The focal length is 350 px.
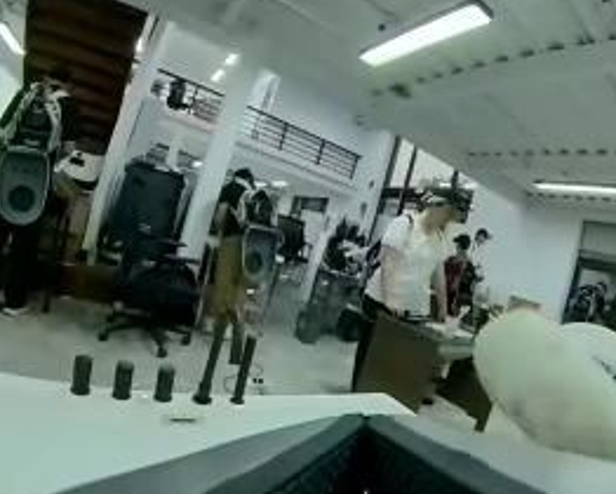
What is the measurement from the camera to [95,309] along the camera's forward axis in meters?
2.767

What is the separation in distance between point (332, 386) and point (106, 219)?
2546 millimetres

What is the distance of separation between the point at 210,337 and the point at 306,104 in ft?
13.709

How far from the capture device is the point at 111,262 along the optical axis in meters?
3.196

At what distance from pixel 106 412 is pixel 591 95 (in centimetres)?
375.9

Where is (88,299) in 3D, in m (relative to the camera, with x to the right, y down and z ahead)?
(-1.901, 0.451, 2.883)

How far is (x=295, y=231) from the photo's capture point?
5.158 meters

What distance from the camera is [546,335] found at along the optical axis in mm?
177

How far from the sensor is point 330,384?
2.607 meters

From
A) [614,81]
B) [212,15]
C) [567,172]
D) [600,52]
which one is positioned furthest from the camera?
[567,172]

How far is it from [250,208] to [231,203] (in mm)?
232

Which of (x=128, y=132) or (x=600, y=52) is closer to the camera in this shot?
(x=600, y=52)

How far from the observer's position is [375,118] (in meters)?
3.979

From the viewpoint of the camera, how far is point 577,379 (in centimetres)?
14.9

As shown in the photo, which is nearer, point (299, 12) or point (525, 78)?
point (525, 78)

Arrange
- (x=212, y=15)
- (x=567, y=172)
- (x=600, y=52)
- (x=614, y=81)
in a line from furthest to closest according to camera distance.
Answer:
(x=567, y=172) > (x=212, y=15) > (x=614, y=81) > (x=600, y=52)

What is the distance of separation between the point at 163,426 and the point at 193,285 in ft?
7.232

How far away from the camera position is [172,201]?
11.296 feet

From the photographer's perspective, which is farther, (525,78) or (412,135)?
(412,135)

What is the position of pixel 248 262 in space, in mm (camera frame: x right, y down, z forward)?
(-490, 125, 2909)

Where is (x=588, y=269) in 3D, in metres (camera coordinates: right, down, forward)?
(4.135, 0.350, 4.276)

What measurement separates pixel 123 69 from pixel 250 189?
218.3cm

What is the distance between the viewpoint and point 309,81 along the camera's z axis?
356.0 cm
